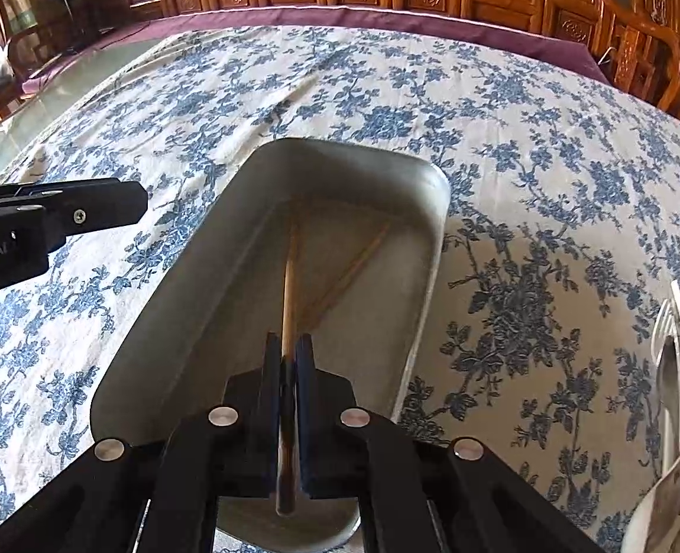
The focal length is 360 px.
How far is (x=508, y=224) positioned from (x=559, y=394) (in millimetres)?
126

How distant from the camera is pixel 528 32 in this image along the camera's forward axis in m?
0.814

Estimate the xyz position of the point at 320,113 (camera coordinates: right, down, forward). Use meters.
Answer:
(-0.016, -0.160, 0.333)

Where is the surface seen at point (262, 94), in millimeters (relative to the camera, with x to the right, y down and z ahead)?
(-82, -203, 364)

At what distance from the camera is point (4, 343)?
19.2 cm

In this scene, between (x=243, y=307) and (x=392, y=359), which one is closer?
(x=392, y=359)

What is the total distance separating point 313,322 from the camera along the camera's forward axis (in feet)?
0.682

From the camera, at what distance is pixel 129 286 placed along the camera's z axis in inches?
8.81

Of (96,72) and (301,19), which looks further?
(301,19)

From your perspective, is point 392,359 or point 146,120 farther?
point 146,120

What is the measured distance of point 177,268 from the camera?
16.8 centimetres

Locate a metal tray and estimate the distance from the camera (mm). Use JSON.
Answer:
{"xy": [414, 294], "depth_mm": 215}

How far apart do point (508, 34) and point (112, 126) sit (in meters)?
0.992

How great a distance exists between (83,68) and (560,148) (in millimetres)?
865

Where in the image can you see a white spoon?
(656,525)

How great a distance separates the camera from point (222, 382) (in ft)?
0.613

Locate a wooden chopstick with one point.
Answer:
[288,294]

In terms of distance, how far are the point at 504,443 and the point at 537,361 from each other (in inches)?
2.09

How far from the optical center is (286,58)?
1.384 ft

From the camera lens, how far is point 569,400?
0.568ft
